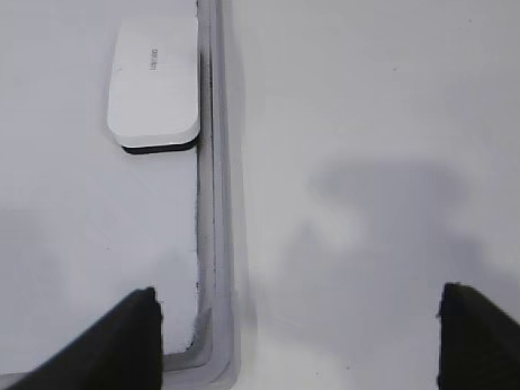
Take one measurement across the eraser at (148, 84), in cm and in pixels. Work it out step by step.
Physical size ≈ 6.2 cm
Edge pixels: (110, 85), (199, 83)
Apparent size = sqrt((199 - 110)^2 + (85 - 83)^2) = 89 px
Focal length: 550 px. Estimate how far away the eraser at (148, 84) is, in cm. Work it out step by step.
Distance from the camera = focal length * physical size / apparent size = 550 * 6.2 / 89 = 38.3 cm
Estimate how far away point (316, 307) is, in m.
0.333
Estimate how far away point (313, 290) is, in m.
0.340
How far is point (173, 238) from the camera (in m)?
0.352
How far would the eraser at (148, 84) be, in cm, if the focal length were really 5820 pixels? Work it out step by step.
Distance from the camera = focal length * physical size / apparent size = 5820 * 6.2 / 89 = 405.4 cm
